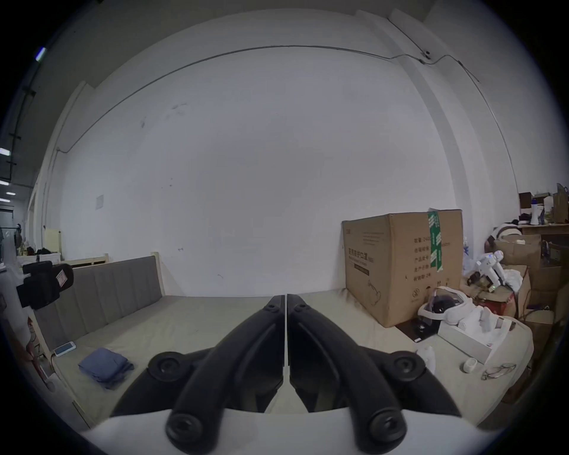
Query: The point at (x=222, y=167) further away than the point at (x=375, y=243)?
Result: Yes.
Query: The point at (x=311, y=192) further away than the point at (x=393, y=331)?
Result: Yes.
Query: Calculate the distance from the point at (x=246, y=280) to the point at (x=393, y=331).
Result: 99 centimetres.
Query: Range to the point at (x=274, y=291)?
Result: 117 centimetres.
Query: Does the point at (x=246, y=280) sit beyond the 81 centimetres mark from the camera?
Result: Yes.
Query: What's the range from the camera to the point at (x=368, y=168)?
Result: 119 centimetres.
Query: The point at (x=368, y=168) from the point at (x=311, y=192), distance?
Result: 53 centimetres.
